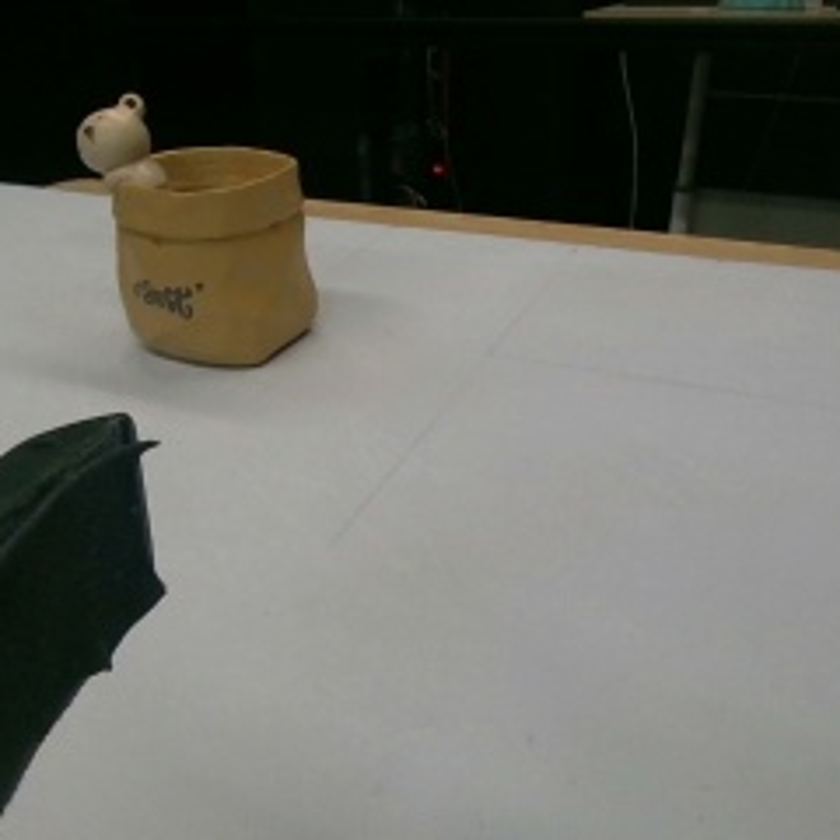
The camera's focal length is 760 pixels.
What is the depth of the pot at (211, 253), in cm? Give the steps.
Actual size ~ 8.2 cm
Edge pixels: (115, 252), (304, 198)
Size in pixels = sqrt((304 - 115)**2 + (252 - 198)**2) = 197 px
Depth = focal length * actual size / size in pixels = 760 * 8.2 / 197 = 31.6 cm
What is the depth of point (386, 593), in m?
0.21
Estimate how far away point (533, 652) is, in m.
0.19
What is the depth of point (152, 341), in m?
0.33
